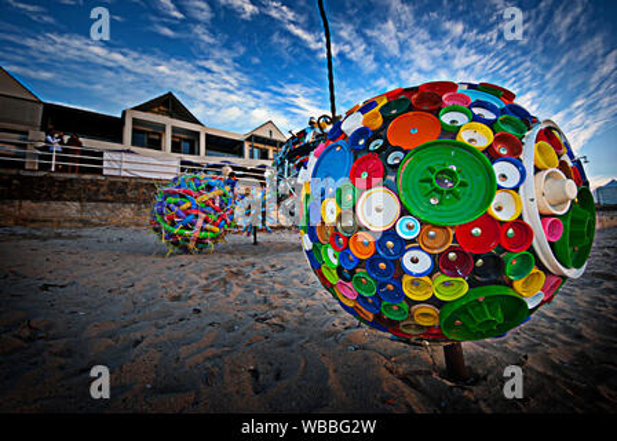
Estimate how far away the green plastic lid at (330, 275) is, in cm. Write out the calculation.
Opposite edges: (324, 264), (335, 284)
Physical span ≈ 4.3 cm
Span in pixels = sqrt((335 - 324)^2 + (284 - 264)^2) = 23 px
Focal length ≈ 260 px
Distance from the camera = focal length * physical span / span in pixels = 260 * 4.3 / 23 = 48.6 cm
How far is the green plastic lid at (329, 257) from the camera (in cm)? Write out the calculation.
Opposite edges: (323, 245), (334, 268)
Physical span ≈ 4.6 cm
Span in pixels = sqrt((334 - 323)^2 + (268 - 245)^2) = 25 px
Distance from the camera = focal length * physical span / span in pixels = 260 * 4.6 / 25 = 47.8 cm
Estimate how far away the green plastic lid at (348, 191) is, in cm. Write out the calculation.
Opposite edges: (345, 182), (345, 209)
Physical span ≈ 4.3 cm
Span in pixels = 209 - 182 = 27 px
Distance from the camera = focal length * physical span / span in pixels = 260 * 4.3 / 27 = 41.4 cm
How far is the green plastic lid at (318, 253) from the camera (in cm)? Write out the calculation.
Opposite edges: (319, 242), (319, 264)
Physical span ≈ 4.0 cm
Span in pixels = 264 - 242 = 22 px
Distance from the camera = focal length * physical span / span in pixels = 260 * 4.0 / 22 = 47.3 cm
